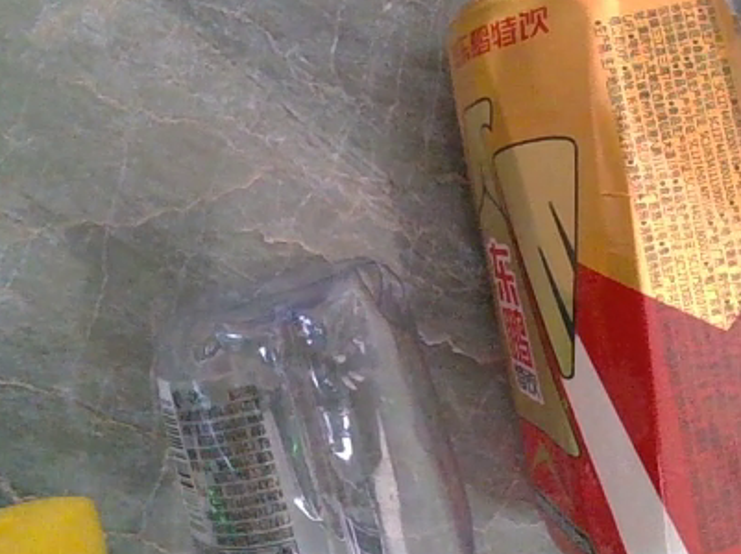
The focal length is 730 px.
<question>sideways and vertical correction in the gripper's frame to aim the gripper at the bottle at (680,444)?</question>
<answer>right 4.5 centimeters, down 2.7 centimeters</answer>
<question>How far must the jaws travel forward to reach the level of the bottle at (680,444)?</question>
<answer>4.6 centimeters</answer>
